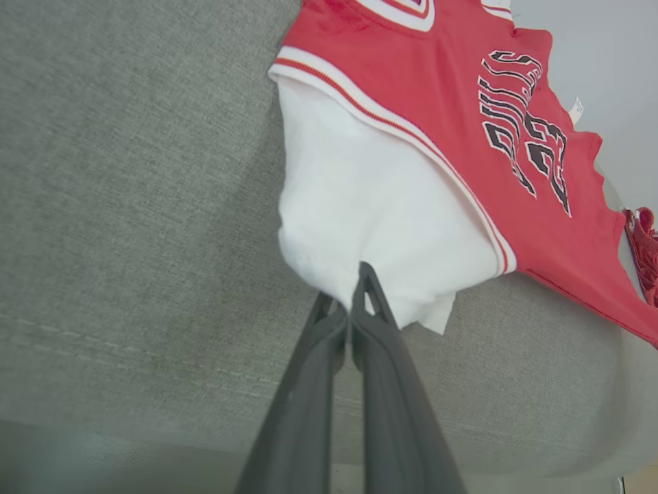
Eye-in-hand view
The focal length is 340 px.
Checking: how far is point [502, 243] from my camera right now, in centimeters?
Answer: 17.2 centimeters.
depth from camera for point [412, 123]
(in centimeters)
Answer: 16.1 centimeters.
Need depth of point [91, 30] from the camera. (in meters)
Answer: 0.105 meters.
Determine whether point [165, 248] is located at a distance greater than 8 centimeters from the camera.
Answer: Yes.
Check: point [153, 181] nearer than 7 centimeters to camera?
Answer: No.
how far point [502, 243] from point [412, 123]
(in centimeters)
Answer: 7.8 centimeters.
